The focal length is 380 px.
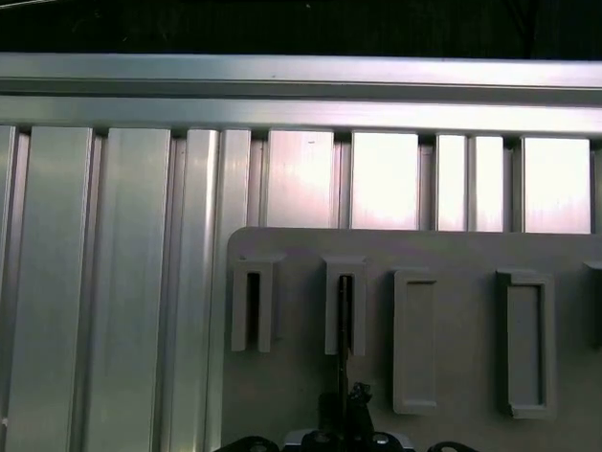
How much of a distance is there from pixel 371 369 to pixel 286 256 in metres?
0.063

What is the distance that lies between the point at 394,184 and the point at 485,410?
0.108m

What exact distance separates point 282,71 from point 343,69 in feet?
0.093

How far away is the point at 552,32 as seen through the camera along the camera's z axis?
37.68 inches

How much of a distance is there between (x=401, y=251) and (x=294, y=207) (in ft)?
0.172

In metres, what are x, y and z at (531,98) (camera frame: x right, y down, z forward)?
(0.109, -0.060, 0.179)

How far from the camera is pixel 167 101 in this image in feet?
0.588

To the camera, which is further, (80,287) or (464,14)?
(464,14)

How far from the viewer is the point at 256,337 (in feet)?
0.505

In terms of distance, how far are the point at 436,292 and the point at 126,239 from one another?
14.4cm

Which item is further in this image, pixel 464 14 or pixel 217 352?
pixel 464 14

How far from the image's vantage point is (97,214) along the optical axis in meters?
0.177

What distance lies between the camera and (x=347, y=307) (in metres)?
0.152

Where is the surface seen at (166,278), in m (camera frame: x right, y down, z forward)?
(-0.063, 0.024, 0.175)

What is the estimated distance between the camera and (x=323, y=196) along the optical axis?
0.177m

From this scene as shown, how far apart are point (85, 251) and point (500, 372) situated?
0.195m

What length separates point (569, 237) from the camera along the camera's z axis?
17.0 cm

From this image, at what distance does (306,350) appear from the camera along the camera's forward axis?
168 millimetres

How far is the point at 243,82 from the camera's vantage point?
180 millimetres

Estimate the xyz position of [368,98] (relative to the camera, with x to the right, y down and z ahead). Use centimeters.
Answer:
(3.2, -6.0, 17.9)
